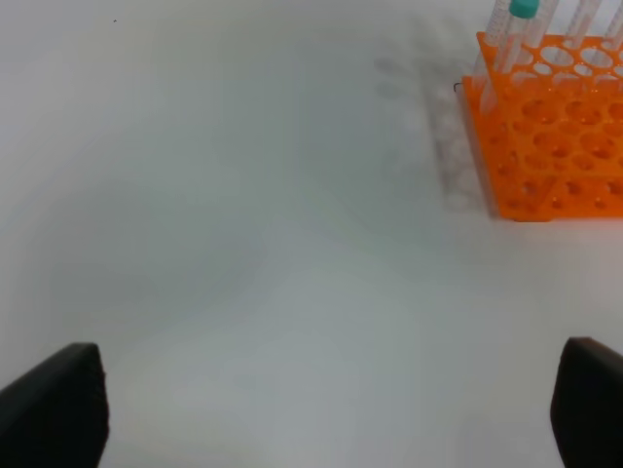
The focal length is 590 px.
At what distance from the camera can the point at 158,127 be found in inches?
20.31

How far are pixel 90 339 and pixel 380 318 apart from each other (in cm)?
19.5

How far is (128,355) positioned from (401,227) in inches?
8.79

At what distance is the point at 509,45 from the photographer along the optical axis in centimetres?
47.7

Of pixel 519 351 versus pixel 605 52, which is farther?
pixel 605 52

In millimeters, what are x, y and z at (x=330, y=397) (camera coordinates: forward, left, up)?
(379, -9, -103)

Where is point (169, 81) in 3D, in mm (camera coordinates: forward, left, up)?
(553, 137, 145)

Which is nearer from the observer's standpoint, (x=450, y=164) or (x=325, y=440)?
(x=325, y=440)

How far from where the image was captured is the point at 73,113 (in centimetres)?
51.9

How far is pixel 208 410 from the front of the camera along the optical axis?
36.8 centimetres

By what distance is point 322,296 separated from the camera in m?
0.423

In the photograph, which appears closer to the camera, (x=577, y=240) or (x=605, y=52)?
(x=577, y=240)

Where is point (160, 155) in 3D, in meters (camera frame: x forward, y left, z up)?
(0.496, 0.131, 0.068)

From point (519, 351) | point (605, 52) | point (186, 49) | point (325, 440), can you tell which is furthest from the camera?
point (186, 49)

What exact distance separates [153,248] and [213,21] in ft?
0.951

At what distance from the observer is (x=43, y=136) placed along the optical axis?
1.641 ft

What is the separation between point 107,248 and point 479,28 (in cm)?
45.5

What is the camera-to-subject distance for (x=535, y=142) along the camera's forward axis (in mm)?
466

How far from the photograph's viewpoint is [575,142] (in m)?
0.460

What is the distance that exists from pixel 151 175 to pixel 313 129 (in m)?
0.148

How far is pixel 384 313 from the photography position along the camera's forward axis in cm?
41.9

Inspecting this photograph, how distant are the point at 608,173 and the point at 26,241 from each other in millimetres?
433

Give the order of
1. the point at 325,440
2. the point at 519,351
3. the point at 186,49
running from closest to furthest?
the point at 325,440 → the point at 519,351 → the point at 186,49
